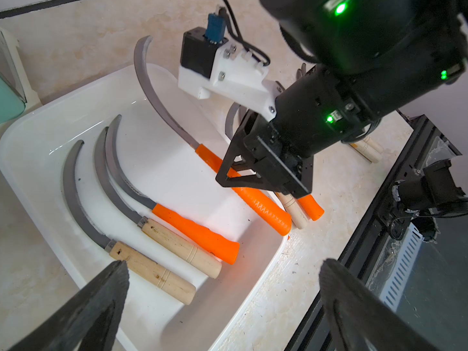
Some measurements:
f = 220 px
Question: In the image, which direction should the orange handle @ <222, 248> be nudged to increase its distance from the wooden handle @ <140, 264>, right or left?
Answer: right

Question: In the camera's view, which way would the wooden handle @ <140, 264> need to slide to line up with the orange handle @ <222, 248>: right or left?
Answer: right

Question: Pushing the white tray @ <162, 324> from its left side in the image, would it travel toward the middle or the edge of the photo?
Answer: the middle

